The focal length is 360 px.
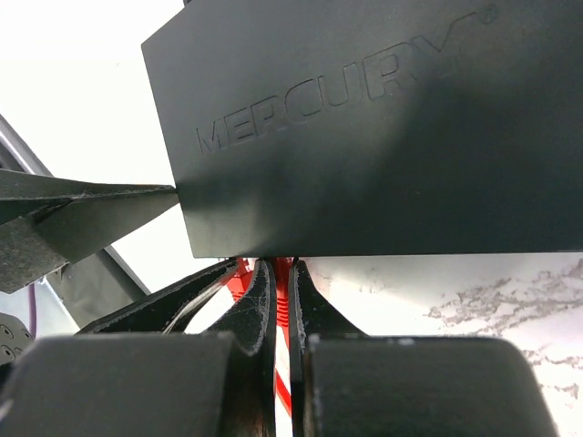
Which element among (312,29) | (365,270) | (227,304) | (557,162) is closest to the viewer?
(557,162)

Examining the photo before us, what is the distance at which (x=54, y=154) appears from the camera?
315 millimetres

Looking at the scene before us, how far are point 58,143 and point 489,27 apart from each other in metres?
0.333

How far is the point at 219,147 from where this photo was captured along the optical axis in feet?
0.448

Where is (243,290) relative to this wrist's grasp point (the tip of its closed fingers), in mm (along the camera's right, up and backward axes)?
(-19, -12, -16)

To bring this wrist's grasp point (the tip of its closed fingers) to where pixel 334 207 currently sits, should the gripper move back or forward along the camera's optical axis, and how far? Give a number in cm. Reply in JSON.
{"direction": "back", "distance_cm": 4.0}

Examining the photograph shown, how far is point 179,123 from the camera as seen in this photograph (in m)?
0.149

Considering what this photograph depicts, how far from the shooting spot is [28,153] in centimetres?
36.0

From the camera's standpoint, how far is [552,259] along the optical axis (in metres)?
0.100

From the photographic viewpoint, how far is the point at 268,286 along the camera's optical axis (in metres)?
0.111

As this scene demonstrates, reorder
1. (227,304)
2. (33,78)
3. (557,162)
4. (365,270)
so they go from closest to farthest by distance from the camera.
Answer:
1. (557,162)
2. (365,270)
3. (227,304)
4. (33,78)

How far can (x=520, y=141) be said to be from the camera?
7.3 centimetres

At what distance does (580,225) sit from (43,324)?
54.4 centimetres

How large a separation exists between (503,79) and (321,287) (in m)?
0.106

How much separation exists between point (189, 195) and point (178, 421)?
5.39 inches

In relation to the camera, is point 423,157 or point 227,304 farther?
point 227,304

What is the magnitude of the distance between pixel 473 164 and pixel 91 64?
25.2 cm

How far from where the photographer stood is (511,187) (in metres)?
0.076

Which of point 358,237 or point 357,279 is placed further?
point 357,279

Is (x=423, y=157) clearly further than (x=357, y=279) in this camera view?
No

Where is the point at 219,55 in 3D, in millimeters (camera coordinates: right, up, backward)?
(-24, 57, -124)

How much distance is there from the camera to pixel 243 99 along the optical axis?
121mm

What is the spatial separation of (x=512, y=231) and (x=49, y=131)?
357 mm

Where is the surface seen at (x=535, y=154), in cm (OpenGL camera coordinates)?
(5.0, 1.3, -7.2)

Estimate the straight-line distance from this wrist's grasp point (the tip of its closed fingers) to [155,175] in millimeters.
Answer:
117

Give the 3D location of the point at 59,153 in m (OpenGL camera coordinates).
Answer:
(-0.200, 0.057, -0.306)

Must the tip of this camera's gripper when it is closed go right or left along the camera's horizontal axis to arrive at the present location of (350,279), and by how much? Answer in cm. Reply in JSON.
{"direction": "right", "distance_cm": 2.7}
